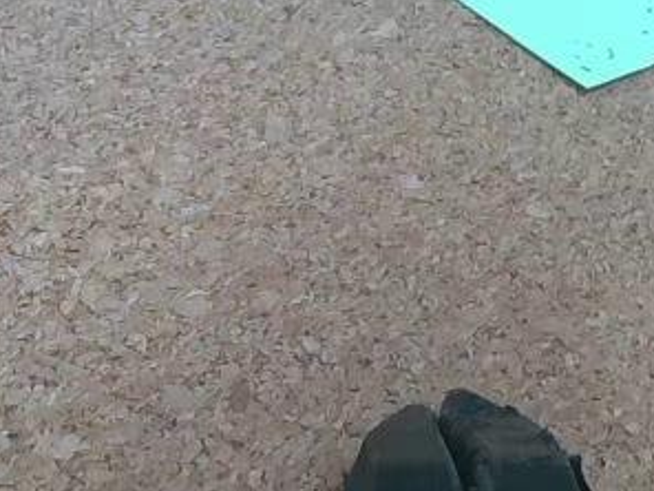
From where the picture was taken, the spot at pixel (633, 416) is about 105 mm away.
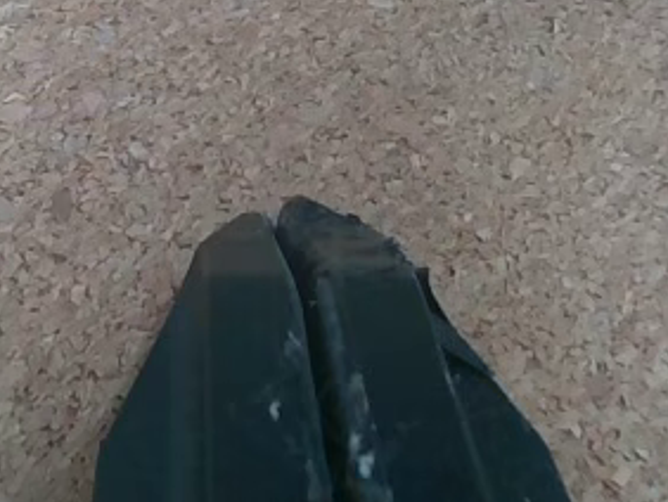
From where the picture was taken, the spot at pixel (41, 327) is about 97 mm away.
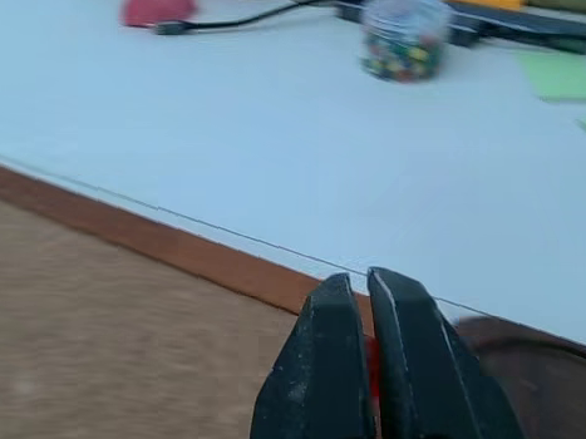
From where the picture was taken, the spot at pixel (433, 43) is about 332 mm away.
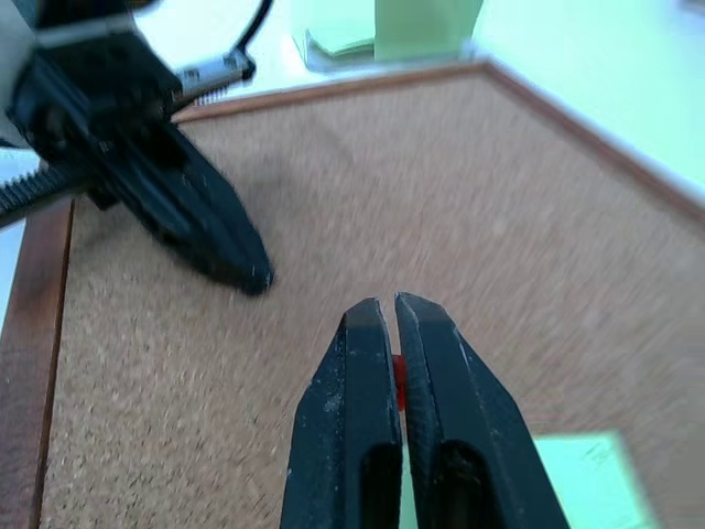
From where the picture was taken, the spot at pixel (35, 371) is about 138 mm away.
